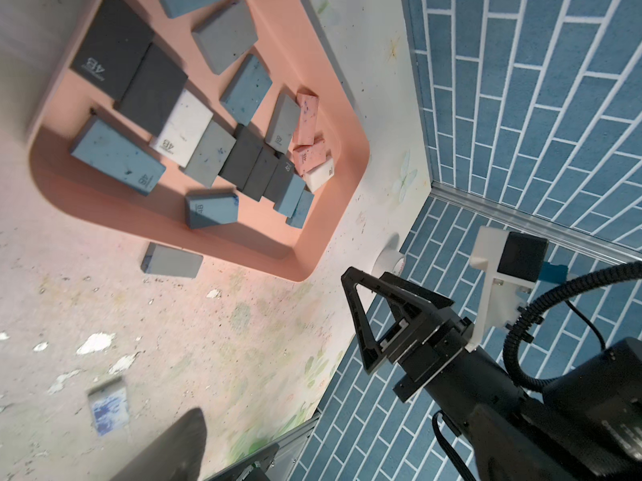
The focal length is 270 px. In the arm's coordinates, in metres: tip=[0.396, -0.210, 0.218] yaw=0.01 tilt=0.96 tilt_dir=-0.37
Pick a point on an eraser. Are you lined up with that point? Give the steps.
Eraser: at (173, 259)
Going straight down, the gripper lands at: (122, 225)
Gap right in the image ≈ 0.021 m
Gap up in the image ≈ -0.060 m
Image right, in the arm's axes = (cos(yaw), sin(yaw)) = (cos(0.01), sin(0.01)) = (1.000, 0.010)
Image up, in the arm's axes = (-sin(yaw), cos(yaw)) = (-0.010, 1.000)
Move = gap right × image right + gap up × image up = 0.021 × (1.000, 0.010) + (-0.060) × (-0.010, 1.000) = (0.022, -0.060) m
Goal = tip + move = (0.396, -0.210) + (0.022, -0.060) = (0.418, -0.270) m
Distance to move = √(0.022² + (-0.060)²) = 0.064 m
Lined up (within 0.02 m)? 0.064 ≥ 0.02, so no
